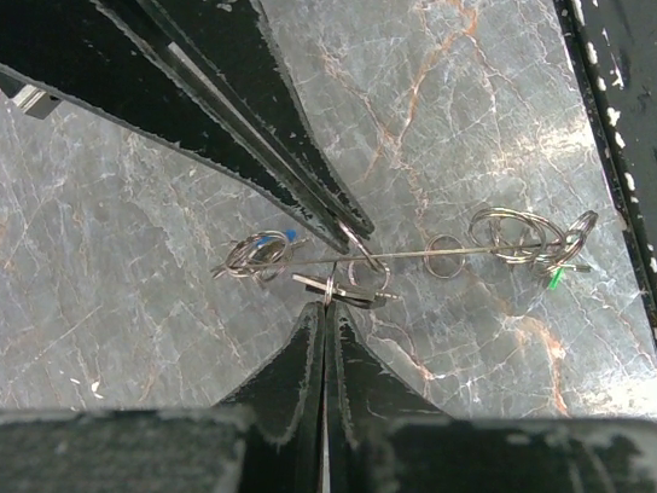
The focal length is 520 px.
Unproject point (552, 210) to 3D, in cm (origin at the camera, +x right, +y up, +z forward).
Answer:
(11.2, 1.8, 26.0)

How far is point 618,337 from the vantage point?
247 mm

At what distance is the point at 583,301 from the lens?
253 millimetres

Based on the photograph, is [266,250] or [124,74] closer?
[124,74]

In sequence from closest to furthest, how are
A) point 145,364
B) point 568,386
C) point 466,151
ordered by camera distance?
point 568,386, point 466,151, point 145,364

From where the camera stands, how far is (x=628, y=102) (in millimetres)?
250

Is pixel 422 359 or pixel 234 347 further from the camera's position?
pixel 234 347

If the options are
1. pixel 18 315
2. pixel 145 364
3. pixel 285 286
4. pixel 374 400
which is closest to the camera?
pixel 374 400

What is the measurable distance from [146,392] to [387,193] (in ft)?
0.65

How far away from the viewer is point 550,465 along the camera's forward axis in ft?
0.10

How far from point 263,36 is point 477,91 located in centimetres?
20.0

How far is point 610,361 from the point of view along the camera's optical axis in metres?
0.25

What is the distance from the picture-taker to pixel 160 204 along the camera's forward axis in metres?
0.34

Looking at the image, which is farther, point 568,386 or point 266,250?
point 266,250

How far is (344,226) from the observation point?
0.14m

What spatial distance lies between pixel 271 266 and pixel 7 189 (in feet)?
0.72

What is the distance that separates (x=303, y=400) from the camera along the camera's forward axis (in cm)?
8.0

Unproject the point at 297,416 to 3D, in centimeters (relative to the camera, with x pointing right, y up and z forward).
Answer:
(-0.4, -2.4, 7.3)

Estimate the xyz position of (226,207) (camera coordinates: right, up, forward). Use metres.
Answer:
(-0.062, 0.024, 0.321)

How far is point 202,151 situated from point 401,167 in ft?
0.63

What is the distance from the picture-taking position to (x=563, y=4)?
263mm

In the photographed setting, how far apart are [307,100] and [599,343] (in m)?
0.20

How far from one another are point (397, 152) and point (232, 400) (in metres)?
0.22
